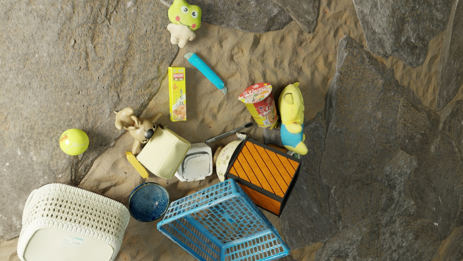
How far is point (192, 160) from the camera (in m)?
0.905
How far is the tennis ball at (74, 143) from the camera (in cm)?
80.6
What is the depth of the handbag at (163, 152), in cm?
89.3
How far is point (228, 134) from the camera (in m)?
1.022
